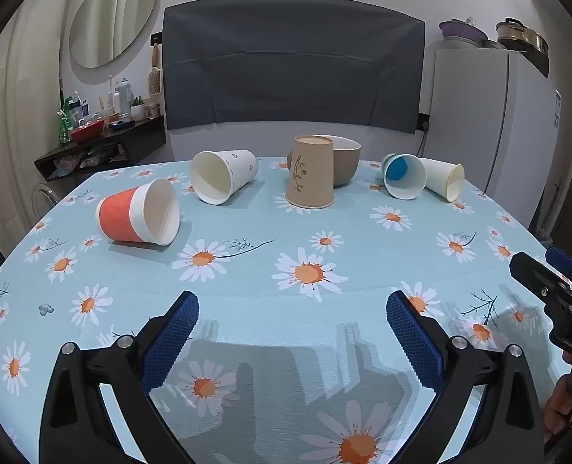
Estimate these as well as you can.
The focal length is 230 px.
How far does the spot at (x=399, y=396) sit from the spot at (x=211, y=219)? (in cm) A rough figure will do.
27 cm.
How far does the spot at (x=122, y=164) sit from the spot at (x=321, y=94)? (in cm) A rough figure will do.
84 cm.
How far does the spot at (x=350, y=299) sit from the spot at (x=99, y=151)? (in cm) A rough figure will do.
104 cm.
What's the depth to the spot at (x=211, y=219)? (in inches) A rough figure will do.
11 in.
